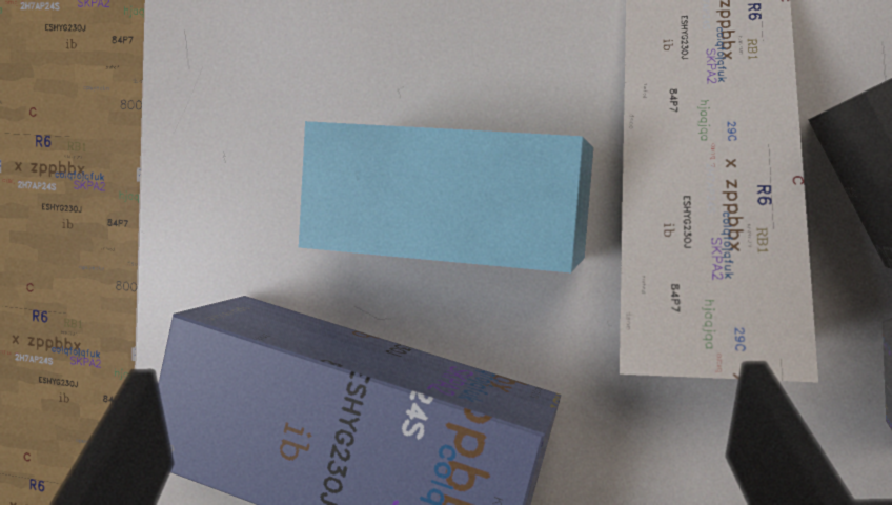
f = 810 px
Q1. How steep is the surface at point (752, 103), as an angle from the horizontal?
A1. 26 degrees

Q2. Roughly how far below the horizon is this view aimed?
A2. 76 degrees

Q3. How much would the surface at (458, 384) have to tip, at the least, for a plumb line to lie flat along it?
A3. 0 degrees

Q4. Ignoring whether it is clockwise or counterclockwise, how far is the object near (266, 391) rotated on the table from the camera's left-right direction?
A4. 15 degrees

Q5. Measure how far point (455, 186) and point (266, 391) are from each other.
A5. 0.083 meters

